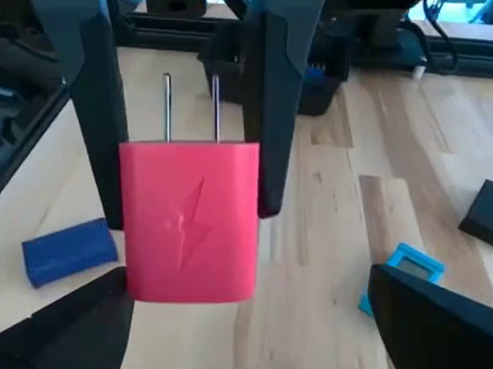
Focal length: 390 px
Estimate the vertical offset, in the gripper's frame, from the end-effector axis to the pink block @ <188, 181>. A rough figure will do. up by 3 cm
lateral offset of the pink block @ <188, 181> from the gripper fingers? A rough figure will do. left by 2 cm
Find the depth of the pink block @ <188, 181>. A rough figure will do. about 9 cm
